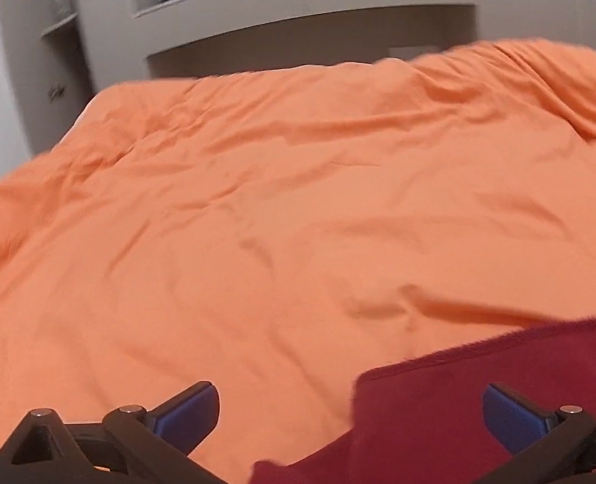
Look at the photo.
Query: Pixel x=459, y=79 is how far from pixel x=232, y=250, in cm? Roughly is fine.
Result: Just about 53 cm.
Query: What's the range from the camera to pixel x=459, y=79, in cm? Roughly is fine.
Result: 68 cm, roughly.
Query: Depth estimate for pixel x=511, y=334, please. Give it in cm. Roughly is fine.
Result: About 24 cm.
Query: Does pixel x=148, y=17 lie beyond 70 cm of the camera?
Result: Yes
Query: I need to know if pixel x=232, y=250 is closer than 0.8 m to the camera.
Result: Yes
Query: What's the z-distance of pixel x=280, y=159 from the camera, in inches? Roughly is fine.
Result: Around 26 in.
